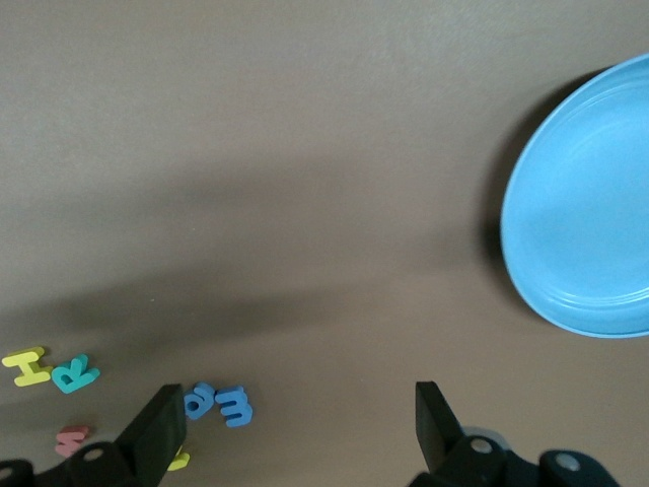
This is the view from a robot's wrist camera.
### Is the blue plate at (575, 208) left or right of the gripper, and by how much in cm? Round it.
19 right

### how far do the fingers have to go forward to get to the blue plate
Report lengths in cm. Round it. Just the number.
13

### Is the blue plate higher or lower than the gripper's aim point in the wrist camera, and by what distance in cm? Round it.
7 up

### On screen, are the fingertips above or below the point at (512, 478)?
above

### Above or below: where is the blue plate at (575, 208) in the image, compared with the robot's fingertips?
above

